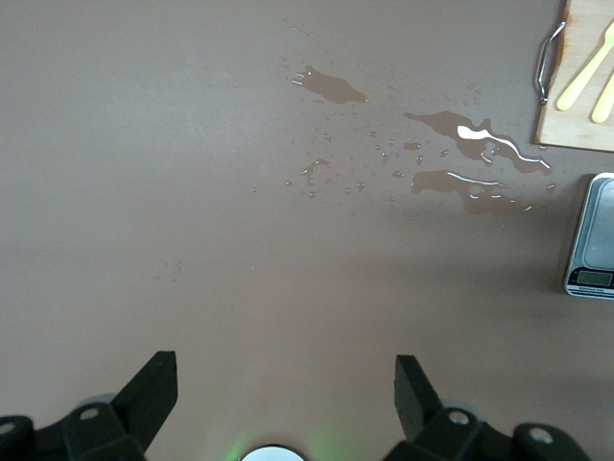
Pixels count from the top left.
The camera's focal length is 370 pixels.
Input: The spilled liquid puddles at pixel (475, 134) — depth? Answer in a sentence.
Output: The spilled liquid puddles at pixel (475, 134) appears at a camera distance of 23.1in.
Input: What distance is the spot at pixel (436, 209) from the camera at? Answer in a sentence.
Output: Measured from the camera, the spot at pixel (436, 209) is 24.2in away.
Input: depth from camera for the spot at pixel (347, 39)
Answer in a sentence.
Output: The distance from the camera to the spot at pixel (347, 39) is 22.2in.
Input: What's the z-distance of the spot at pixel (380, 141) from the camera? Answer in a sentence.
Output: The z-distance from the camera to the spot at pixel (380, 141) is 23.3in.
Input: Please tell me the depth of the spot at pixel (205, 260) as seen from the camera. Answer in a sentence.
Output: The depth of the spot at pixel (205, 260) is 25.3in.
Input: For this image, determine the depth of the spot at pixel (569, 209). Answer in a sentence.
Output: Seen from the camera, the spot at pixel (569, 209) lies at a depth of 24.0in.
